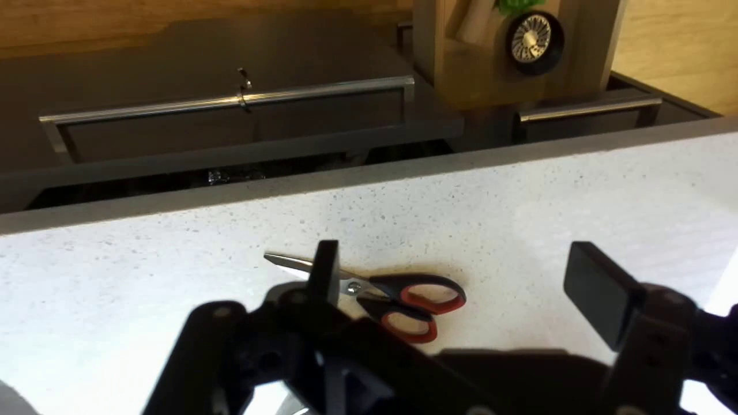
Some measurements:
Q1. I need to know: is point <53, 207> over 150 mm from the camera? True or false?
A1. true

Q2. Calculate the distance from point <53, 207> to point <309, 115>. (in mm) Leave out the unit.
A2. 232

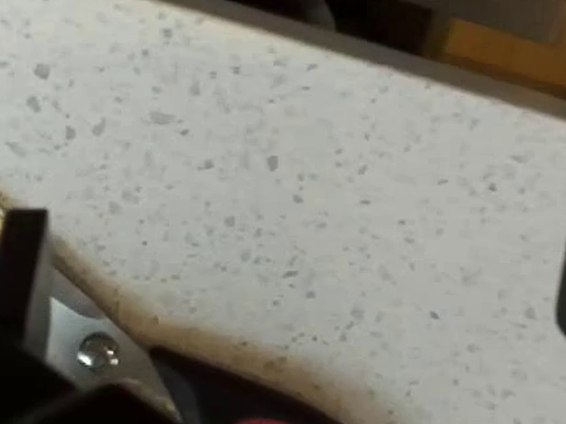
Q3. I need to know: is point <227, 256> over 160 mm from the camera? True or false?
A3. true

Q4. Calculate the distance from point <484, 321> to point <227, 256>. (in mm) Leave out the unit.
A4. 89

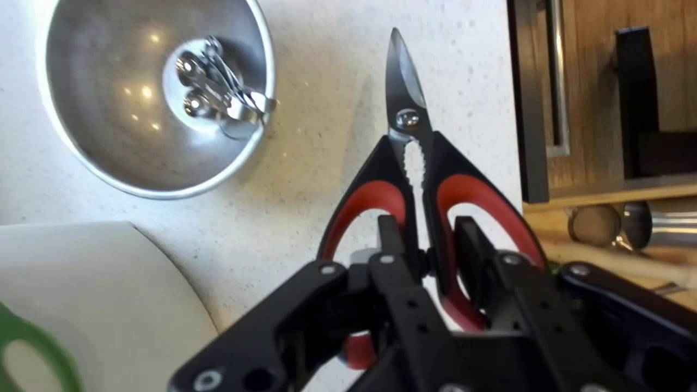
Q5. I need to know: is point <317, 25> over 700 mm from the camera? True or false?
A5. false

Q6. Calculate the distance from point <288, 22> to point <407, 332>. (in mm) Leave out the unit.
A6. 337

